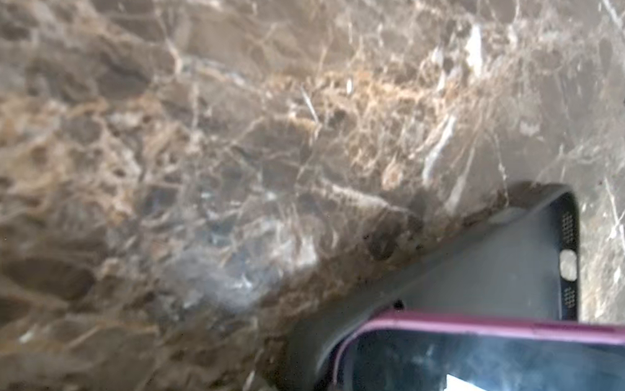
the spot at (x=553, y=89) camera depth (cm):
17.4
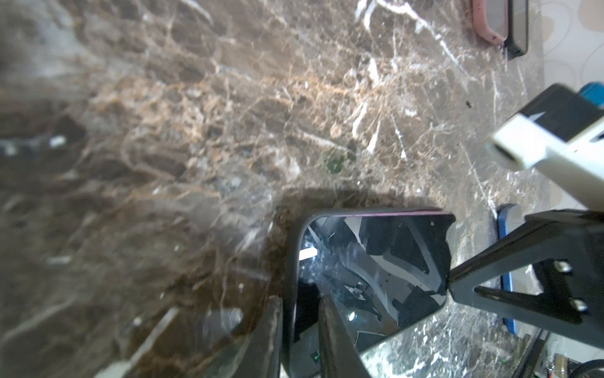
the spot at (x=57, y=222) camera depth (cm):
6.2
